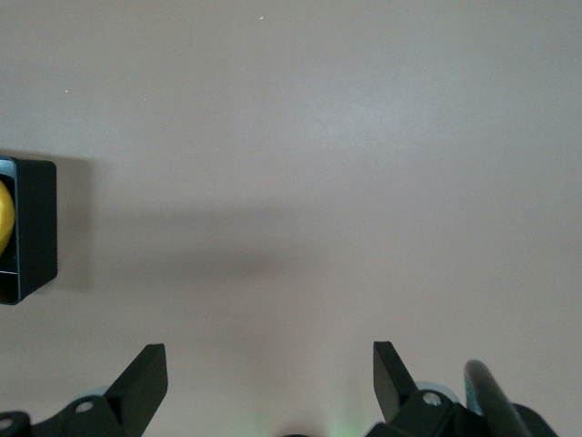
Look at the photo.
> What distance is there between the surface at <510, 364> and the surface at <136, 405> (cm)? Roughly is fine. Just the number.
75
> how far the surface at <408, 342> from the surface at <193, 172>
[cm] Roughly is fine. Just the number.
51
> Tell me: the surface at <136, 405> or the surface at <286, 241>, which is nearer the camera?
surface at <136, 405>
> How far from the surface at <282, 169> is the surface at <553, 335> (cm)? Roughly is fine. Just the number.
59
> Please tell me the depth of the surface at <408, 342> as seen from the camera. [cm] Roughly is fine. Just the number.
67
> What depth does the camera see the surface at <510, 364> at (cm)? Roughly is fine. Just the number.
67
